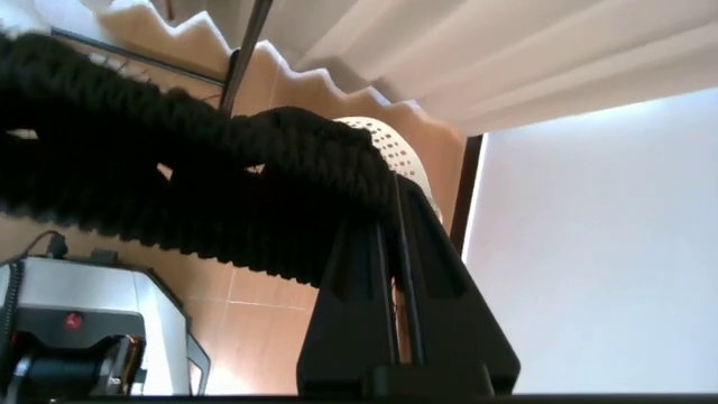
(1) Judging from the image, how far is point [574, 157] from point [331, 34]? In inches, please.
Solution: 31.9 inches
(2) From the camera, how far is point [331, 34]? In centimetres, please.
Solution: 92.4 centimetres
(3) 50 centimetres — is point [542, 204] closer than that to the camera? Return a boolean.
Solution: false
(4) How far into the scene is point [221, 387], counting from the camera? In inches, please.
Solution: 44.5 inches
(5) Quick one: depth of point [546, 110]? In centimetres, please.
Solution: 117.2 centimetres
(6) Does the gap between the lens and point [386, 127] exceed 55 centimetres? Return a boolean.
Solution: true
